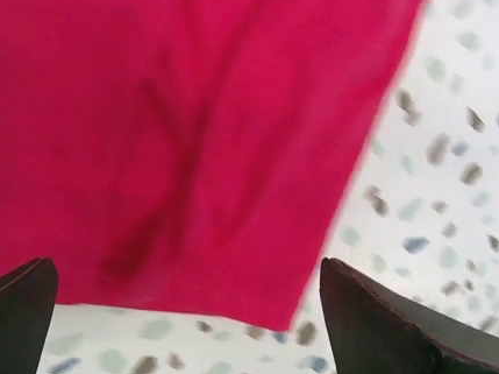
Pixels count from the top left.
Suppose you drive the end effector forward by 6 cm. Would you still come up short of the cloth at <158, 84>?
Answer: Yes.
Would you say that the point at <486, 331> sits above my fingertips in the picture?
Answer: No.
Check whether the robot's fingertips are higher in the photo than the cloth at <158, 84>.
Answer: No.
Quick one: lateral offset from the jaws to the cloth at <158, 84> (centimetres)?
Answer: 1.6 cm left.
